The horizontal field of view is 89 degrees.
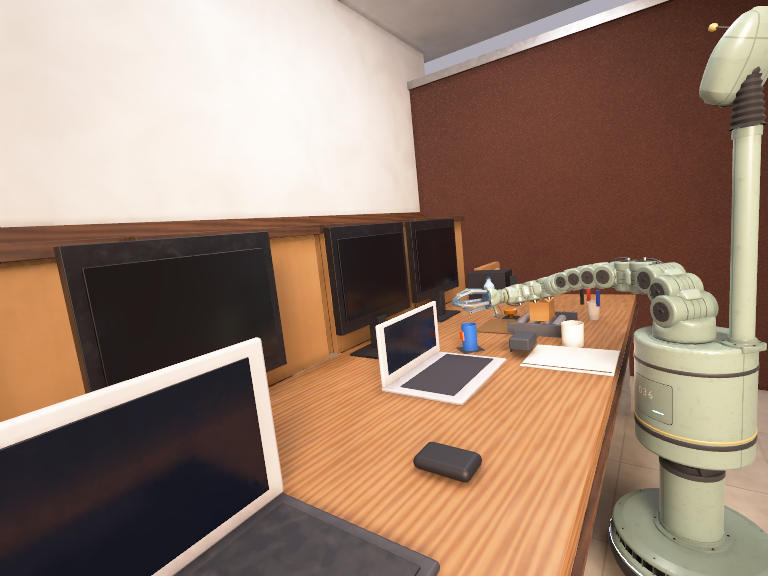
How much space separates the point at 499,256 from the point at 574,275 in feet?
6.70

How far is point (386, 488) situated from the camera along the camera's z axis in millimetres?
839

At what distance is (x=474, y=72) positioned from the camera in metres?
3.33

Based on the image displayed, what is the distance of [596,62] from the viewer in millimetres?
2832

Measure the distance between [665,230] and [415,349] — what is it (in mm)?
2345

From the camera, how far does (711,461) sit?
1.07 metres

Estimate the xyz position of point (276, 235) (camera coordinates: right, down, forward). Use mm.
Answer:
(-413, -201, 1510)

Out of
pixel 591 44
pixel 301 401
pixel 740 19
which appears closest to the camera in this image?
pixel 740 19

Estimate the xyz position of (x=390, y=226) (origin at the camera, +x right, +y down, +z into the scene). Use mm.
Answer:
(31, -294, 1884)

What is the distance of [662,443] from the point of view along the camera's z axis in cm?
114.5

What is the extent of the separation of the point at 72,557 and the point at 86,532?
30mm

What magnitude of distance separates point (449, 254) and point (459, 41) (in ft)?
8.20

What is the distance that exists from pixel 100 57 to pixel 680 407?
8.087ft

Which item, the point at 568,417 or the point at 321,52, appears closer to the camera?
the point at 568,417

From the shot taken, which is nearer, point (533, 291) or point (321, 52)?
point (533, 291)

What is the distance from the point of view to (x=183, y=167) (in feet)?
6.37

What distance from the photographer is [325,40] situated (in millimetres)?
2770

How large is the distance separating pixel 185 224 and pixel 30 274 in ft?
3.21

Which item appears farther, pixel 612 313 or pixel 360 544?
pixel 612 313

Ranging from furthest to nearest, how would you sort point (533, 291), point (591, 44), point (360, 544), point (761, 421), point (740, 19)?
1. point (591, 44)
2. point (761, 421)
3. point (533, 291)
4. point (740, 19)
5. point (360, 544)

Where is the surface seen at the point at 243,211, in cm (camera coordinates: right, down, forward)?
(-79.3, -43.2, 222.1)

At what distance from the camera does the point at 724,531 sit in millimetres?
1205

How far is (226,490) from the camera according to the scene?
71.6cm
